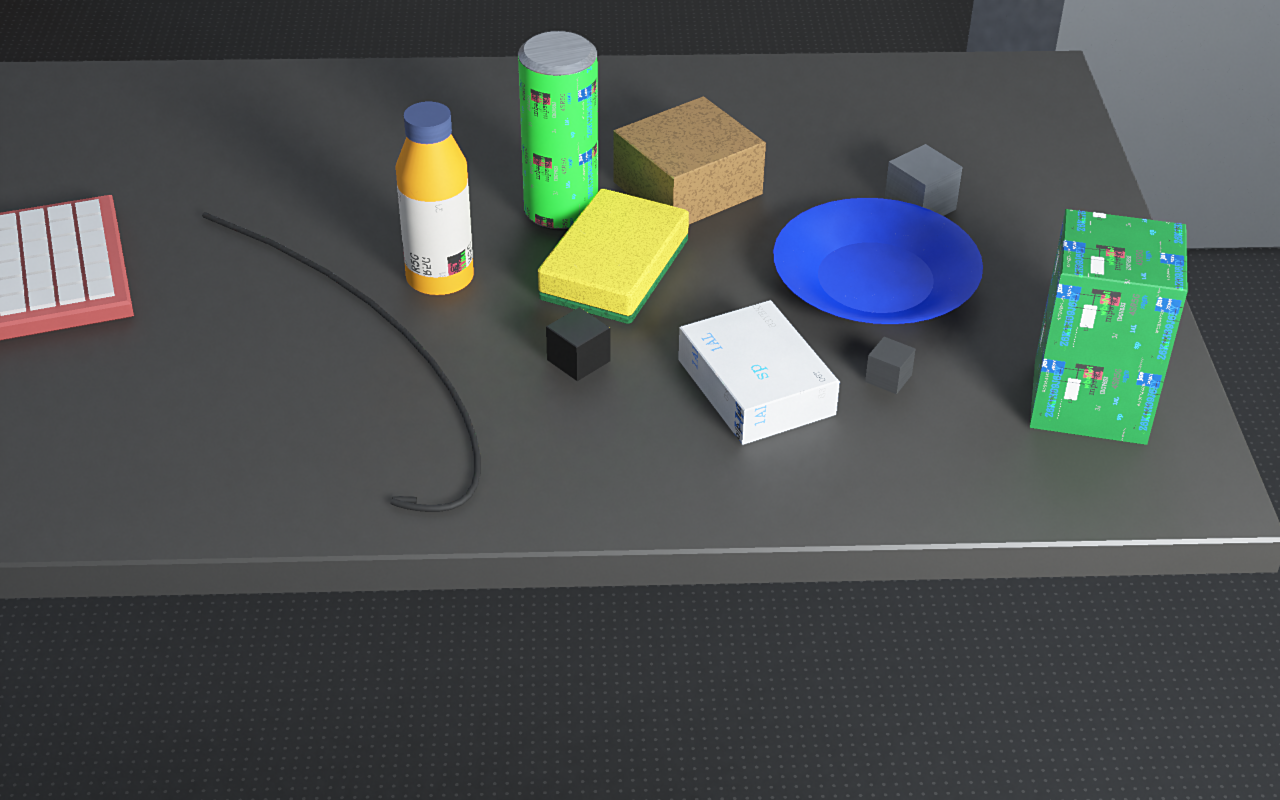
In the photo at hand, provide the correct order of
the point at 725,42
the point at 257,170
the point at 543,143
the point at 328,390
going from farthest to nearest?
1. the point at 725,42
2. the point at 257,170
3. the point at 543,143
4. the point at 328,390

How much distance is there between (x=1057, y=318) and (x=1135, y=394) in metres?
0.074

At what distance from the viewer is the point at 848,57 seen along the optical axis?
1.482m

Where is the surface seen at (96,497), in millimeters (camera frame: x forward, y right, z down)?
(1096, -324, 58)

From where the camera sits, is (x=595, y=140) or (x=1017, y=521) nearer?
(x=1017, y=521)

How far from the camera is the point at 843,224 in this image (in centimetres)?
129.0

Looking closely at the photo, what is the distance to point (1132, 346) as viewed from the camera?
3.583 ft

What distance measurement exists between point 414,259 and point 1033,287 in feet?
1.385

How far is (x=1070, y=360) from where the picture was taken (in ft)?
3.637

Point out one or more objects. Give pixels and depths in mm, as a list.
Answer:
- bottle (434, 203): 1195 mm
- cube (578, 344): 1162 mm

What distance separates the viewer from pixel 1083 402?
112.7cm

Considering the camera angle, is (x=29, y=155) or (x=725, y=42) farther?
(x=725, y=42)

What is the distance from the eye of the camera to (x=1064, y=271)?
107.1cm

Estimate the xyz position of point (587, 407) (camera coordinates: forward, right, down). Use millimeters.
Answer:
(1161, -33, 5)

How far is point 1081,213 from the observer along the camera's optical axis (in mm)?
1114

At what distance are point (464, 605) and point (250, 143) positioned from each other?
2.128 feet

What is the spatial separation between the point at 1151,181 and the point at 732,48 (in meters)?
0.705

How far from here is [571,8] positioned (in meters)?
2.787
